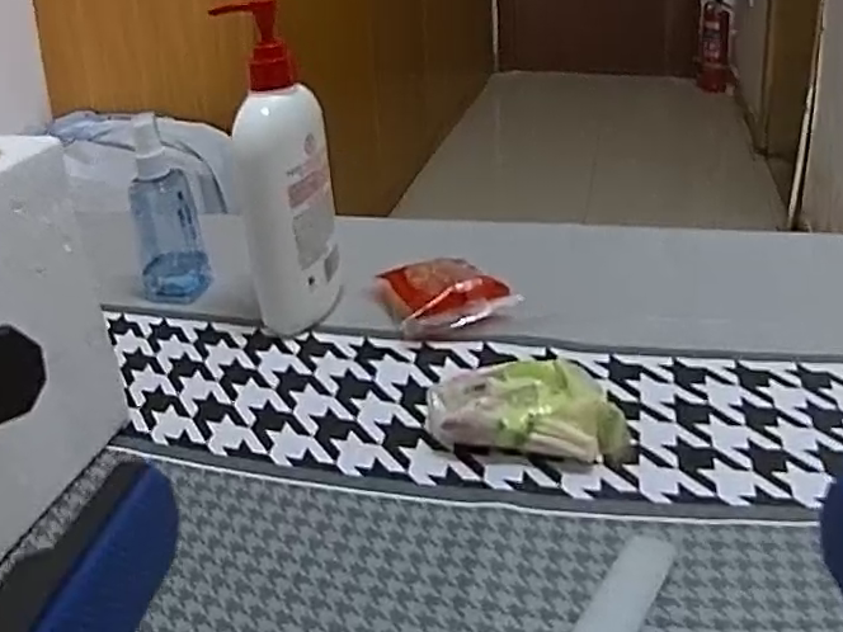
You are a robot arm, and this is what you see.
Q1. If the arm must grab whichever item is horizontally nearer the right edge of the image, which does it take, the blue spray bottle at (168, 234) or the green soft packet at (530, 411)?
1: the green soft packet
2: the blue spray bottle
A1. 1

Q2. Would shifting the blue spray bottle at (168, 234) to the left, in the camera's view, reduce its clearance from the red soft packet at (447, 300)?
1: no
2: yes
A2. 1

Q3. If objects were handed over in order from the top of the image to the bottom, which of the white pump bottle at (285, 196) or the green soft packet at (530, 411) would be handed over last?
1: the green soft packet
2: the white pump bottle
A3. 1

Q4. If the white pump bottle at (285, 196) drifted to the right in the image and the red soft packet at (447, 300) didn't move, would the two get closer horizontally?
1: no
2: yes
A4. 2

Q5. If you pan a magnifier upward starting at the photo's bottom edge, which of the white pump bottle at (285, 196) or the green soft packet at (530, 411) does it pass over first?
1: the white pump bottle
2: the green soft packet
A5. 2

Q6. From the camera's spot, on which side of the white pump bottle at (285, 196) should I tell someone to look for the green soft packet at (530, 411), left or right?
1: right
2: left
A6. 1

